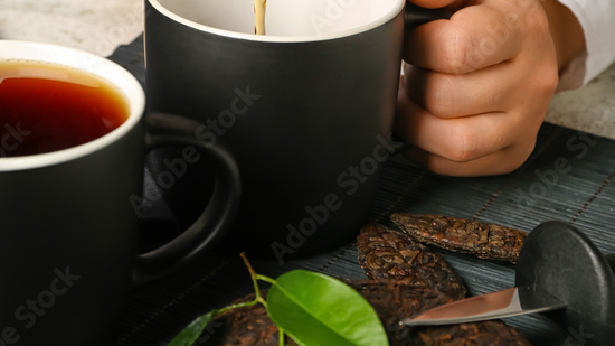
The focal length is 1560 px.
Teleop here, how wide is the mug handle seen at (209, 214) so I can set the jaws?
Approx. 33mm.
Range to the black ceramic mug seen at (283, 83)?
Approx. 494mm.
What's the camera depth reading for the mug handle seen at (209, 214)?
Approx. 485mm.
